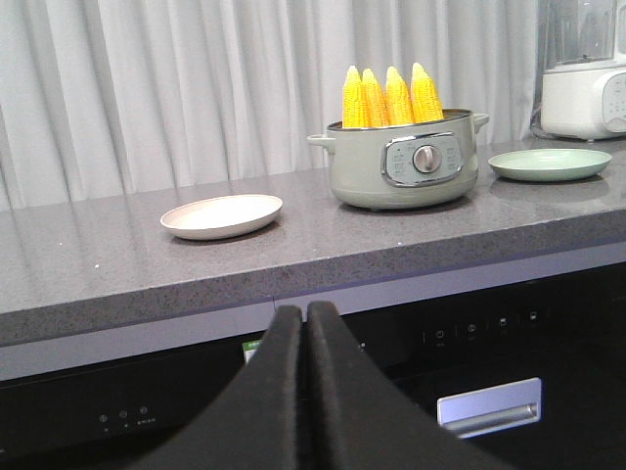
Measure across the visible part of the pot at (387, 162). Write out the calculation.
Physical size ≈ 22.6 cm
Endpoints: (330, 169), (476, 153)
Size in the image = √((476 − 330)² + (169 − 153)²) = 147 px
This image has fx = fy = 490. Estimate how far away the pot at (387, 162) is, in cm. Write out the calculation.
Distance from the camera = focal length × physical size / size in the image = 490 × 22.6 / 147 = 75.3 cm
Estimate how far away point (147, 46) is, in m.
1.111
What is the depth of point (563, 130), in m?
1.176
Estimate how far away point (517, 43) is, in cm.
124.3
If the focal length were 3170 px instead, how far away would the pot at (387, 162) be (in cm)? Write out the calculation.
Distance from the camera = focal length × physical size / size in the image = 3170 × 22.6 / 147 = 487.4 cm
